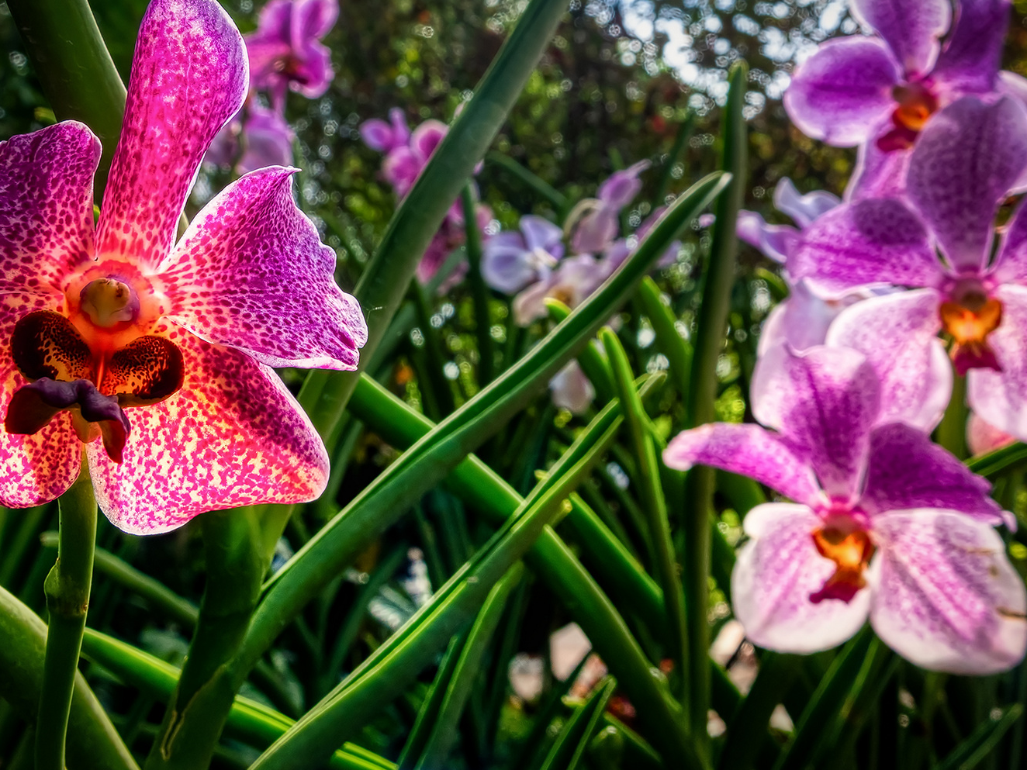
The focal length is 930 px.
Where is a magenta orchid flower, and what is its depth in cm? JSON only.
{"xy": [115, 301], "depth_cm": 11.0}
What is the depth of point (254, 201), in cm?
11.2
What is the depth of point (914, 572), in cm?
20.0
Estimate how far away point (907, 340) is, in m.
0.213
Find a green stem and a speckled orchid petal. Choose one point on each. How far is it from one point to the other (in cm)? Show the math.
Green stem: at (707, 396), depth ≈ 21.5 cm
Speckled orchid petal: at (171, 118), depth ≈ 11.1 cm
Difference in the image plane ≈ 10.0 cm
Depth difference = 21.5 - 11.1 = 10.4 cm
Distance = √(difference in the image plane² + depth difference²) = √(10.0² + 10.4²) = 14.4 cm
